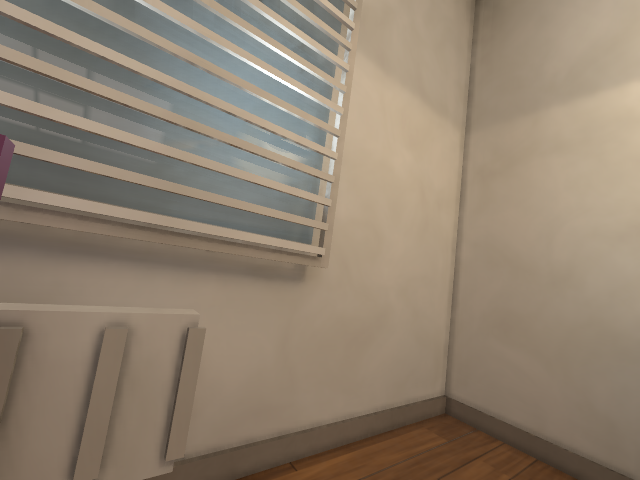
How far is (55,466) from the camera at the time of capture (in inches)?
22.31

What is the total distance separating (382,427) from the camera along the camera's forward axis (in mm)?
1342

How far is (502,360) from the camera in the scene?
1.482 m

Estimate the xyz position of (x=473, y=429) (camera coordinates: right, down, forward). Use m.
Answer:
(0.798, 0.986, 1.498)

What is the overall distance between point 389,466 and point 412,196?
1.203 m

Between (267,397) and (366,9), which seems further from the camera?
(366,9)

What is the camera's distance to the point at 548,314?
4.476ft

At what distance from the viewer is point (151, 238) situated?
2.367ft

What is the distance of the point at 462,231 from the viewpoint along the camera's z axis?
5.811 feet

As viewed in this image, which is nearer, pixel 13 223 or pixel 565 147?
pixel 13 223

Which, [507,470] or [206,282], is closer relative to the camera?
[206,282]

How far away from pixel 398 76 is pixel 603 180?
3.471 feet

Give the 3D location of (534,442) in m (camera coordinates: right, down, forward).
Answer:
(0.977, 0.922, 1.312)

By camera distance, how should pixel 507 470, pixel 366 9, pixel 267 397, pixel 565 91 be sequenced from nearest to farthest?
pixel 267 397 → pixel 507 470 → pixel 366 9 → pixel 565 91

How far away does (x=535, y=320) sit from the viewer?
1400 mm

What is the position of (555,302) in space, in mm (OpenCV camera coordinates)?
(1105, 293, 1351)

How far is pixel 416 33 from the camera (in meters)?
1.580

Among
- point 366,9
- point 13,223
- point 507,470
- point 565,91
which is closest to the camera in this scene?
point 13,223

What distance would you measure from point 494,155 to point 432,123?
420 millimetres

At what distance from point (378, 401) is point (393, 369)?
164mm

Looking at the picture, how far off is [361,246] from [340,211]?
195 mm

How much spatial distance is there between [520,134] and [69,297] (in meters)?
2.083

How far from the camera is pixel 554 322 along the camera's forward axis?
1.341m
